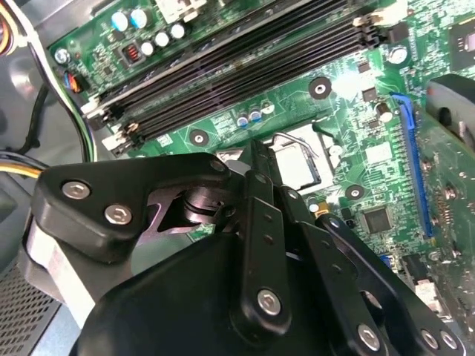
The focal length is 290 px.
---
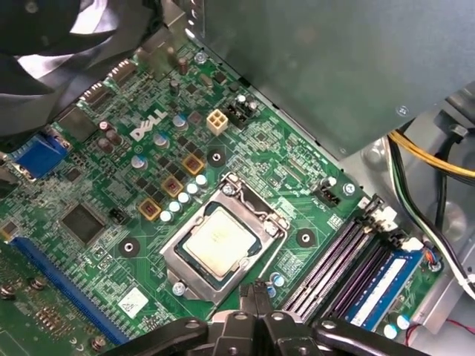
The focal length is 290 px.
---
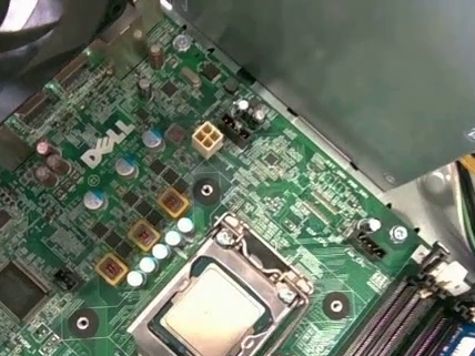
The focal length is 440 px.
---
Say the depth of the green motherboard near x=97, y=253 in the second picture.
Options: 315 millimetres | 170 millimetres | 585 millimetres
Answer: 170 millimetres
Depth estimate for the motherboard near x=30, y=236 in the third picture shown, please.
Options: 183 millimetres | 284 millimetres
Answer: 183 millimetres
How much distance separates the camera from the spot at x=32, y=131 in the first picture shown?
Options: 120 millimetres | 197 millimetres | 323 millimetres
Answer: 197 millimetres
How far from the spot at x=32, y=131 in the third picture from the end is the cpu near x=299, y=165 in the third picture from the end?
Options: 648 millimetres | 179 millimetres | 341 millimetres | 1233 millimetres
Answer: 179 millimetres
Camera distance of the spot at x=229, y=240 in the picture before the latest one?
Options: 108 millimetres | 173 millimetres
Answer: 173 millimetres
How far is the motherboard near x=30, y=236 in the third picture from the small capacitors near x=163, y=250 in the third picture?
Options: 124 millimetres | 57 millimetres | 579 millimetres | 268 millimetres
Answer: 57 millimetres
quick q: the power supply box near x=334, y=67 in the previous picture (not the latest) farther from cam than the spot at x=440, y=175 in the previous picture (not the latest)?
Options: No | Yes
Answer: No
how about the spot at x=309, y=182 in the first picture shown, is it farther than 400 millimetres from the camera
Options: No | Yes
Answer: No
